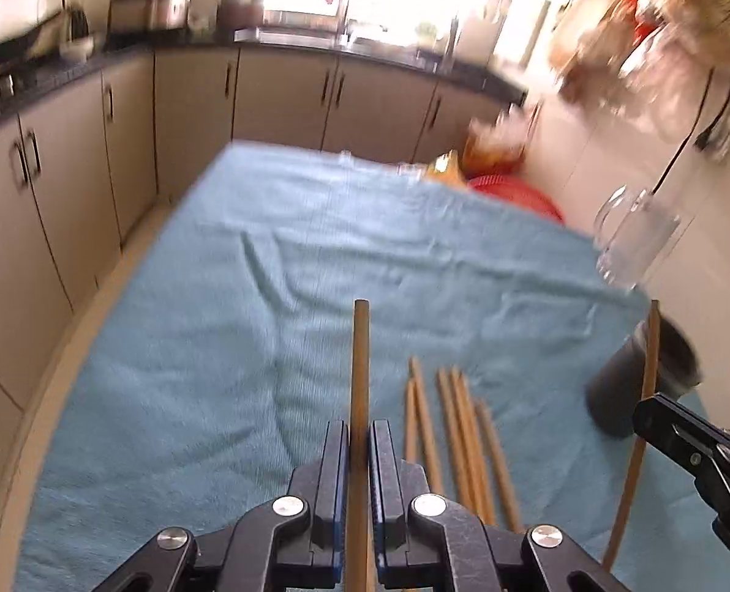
Seen from the camera, the point at (x=440, y=55) lies at a depth of 1.568m.
Relative to the camera, the point at (x=411, y=98) sits at a depth of 1.277m.
From the viewpoint of this photo, the point at (x=114, y=418) is 0.194m away.
From the viewpoint of this photo, the point at (x=396, y=415) is 0.253m away.
